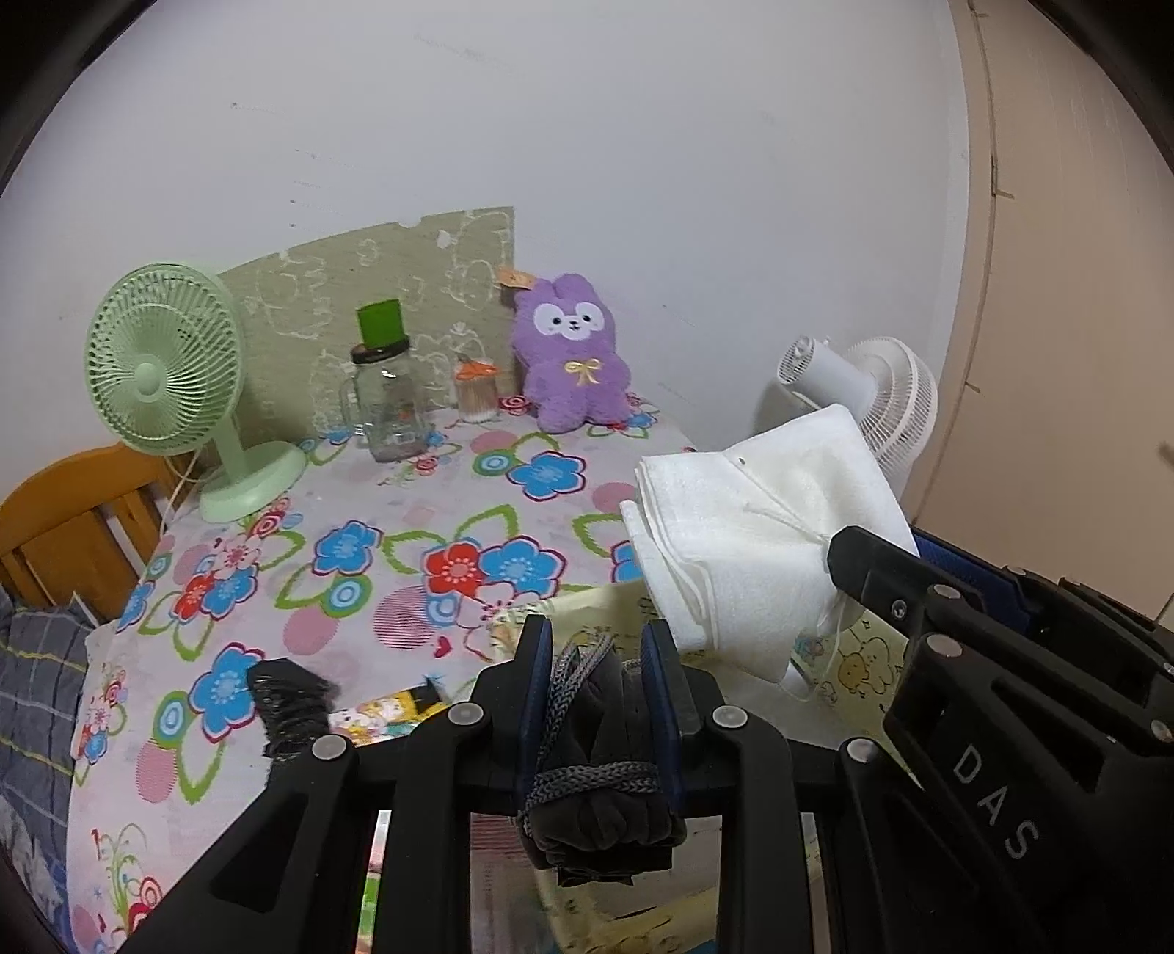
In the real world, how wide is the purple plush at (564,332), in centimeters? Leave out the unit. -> 11.8
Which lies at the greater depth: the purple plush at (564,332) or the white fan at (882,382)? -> white fan
